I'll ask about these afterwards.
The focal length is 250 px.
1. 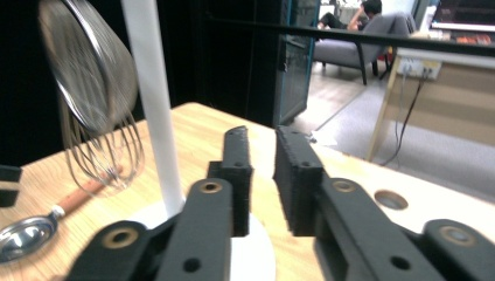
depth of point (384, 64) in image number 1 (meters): 3.4
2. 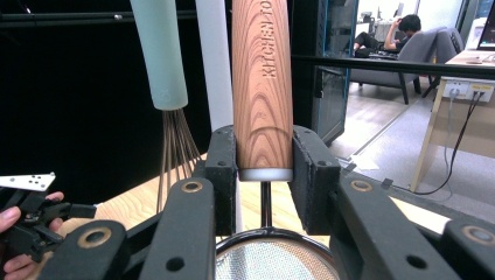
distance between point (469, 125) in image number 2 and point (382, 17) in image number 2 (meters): 3.7
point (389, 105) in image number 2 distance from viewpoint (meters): 2.8
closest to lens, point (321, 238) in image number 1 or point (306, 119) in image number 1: point (321, 238) in image number 1
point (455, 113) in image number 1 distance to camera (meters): 1.2
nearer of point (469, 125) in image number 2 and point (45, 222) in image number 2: point (45, 222) in image number 2
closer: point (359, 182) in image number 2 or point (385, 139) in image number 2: point (359, 182) in image number 2
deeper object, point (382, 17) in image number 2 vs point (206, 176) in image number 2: point (382, 17) in image number 2
